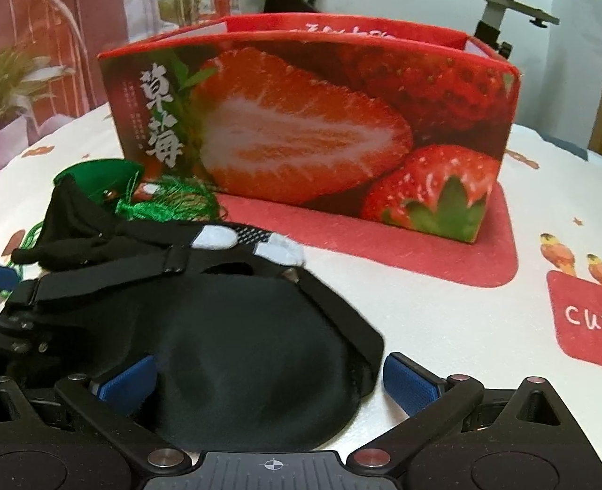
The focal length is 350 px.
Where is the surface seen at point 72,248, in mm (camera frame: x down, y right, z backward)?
(-1, -147, -192)

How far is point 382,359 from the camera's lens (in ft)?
0.543

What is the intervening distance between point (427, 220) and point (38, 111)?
57.1 centimetres

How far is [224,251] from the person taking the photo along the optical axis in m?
0.192

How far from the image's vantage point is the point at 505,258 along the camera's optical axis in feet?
0.728

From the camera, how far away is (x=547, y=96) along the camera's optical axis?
83.7 cm

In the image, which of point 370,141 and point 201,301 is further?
point 370,141

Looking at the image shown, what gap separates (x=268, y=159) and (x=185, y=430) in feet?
0.602

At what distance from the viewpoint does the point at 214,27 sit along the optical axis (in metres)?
0.367

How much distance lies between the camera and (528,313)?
184 mm

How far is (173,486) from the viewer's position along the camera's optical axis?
4.8cm

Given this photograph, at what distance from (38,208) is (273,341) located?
0.979 feet

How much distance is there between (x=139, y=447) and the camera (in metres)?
0.058

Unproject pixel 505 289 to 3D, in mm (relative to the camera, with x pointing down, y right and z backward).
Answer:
(26, 135, -200)

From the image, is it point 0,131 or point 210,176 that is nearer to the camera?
point 210,176

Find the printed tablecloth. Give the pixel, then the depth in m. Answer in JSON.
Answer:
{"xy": [544, 226], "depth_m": 0.252}

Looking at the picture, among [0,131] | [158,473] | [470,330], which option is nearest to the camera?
[158,473]

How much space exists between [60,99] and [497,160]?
0.612 metres
